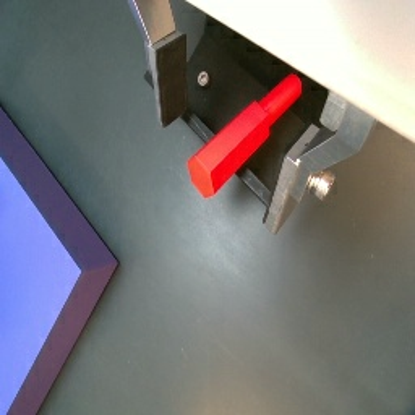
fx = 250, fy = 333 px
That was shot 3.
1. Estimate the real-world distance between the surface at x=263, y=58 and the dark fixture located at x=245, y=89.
Somewhere around 2.3cm.
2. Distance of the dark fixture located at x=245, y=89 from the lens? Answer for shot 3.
I'd estimate 21.4cm.
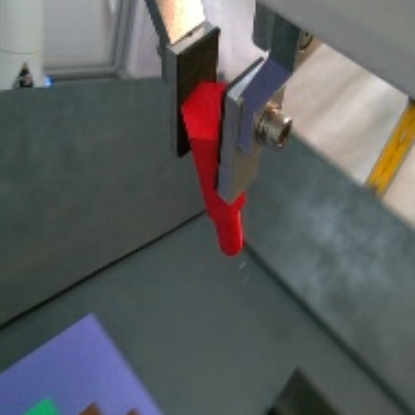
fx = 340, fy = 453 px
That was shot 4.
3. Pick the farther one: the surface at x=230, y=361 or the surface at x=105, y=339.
The surface at x=230, y=361 is more distant.
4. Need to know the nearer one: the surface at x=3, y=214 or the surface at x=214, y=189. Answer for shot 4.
The surface at x=214, y=189 is closest.
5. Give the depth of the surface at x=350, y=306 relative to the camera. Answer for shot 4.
Approximately 60.2cm.
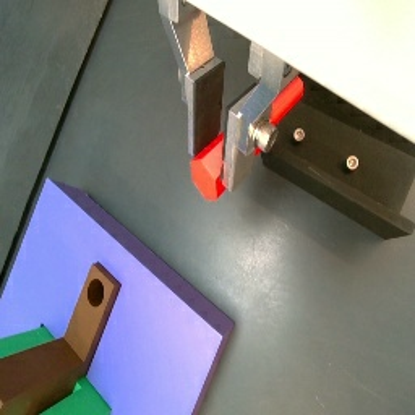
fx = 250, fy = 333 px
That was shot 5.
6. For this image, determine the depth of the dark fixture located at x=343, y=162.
It's roughly 23.2cm from the lens.
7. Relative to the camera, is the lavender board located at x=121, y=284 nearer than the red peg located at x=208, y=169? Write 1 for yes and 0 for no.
0
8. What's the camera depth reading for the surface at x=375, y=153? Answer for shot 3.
Depth: 19.2cm.
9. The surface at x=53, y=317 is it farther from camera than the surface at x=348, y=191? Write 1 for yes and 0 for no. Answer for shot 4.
0
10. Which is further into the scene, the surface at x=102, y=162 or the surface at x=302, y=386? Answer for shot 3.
That would be the surface at x=102, y=162.
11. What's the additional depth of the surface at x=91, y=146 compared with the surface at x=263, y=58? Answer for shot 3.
The surface at x=91, y=146 sits 6.4cm further back.
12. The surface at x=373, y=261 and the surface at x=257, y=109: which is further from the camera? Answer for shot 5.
It's the surface at x=373, y=261.
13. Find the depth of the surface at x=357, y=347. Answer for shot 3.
19.0cm.
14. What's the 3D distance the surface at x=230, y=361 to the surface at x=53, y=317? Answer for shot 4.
The distance is about 24.7cm.
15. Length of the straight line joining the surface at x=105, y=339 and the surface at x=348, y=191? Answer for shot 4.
Around 49.6cm.
